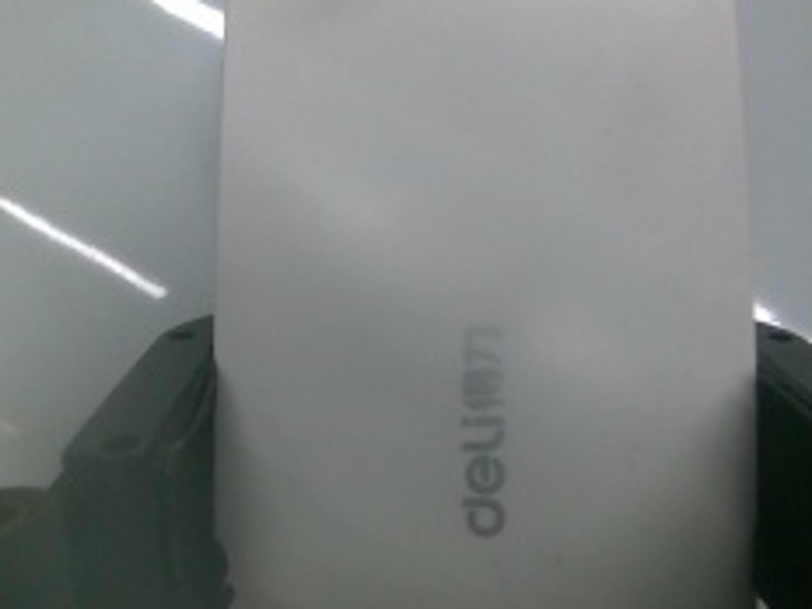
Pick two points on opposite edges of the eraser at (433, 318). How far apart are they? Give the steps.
Real size ≈ 5.8 cm
Edge pixels: (218, 318), (747, 318)
Size in pixels = 747 - 218 = 529 px
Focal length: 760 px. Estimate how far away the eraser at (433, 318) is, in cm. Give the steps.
Distance from the camera = focal length · real size / size in pixels = 760 · 5.8 / 529 = 8.3 cm
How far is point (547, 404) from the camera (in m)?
0.081
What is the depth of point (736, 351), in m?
0.084
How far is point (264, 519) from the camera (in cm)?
8.3
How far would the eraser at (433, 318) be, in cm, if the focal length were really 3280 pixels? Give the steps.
Distance from the camera = focal length · real size / size in pixels = 3280 · 5.8 / 529 = 36.0 cm
